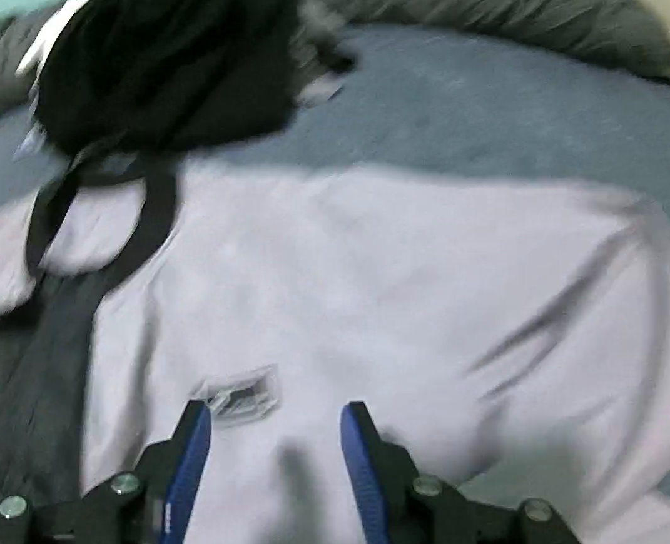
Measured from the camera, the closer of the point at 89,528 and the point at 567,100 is the point at 89,528.
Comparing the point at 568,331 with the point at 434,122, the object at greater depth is the point at 434,122.
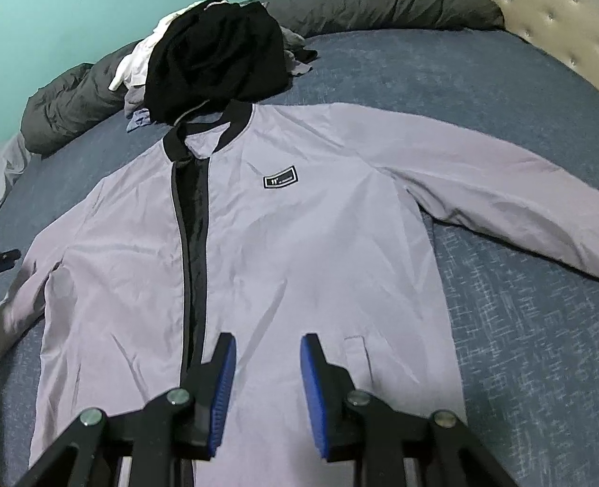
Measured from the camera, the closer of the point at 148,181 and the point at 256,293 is the point at 256,293.
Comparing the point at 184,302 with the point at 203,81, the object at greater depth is the point at 203,81.
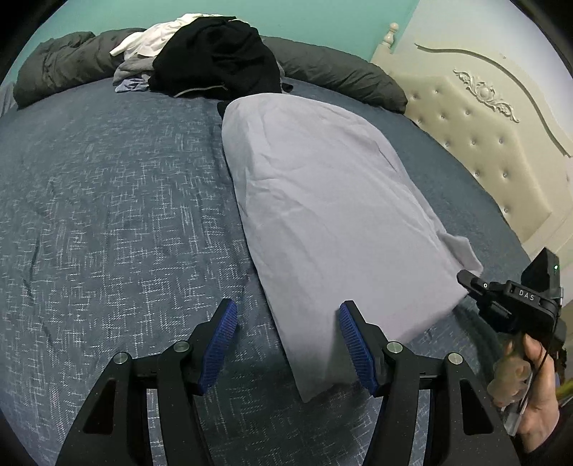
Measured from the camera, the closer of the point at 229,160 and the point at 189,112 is the point at 229,160.
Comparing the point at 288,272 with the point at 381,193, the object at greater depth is the point at 381,193.
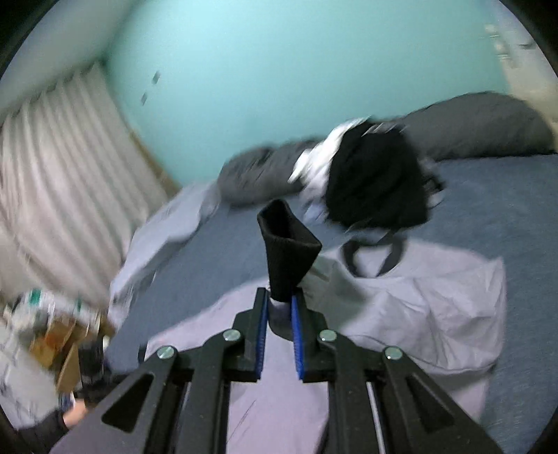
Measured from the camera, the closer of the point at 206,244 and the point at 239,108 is the point at 206,244.
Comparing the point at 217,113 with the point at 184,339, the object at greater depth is the point at 217,113.
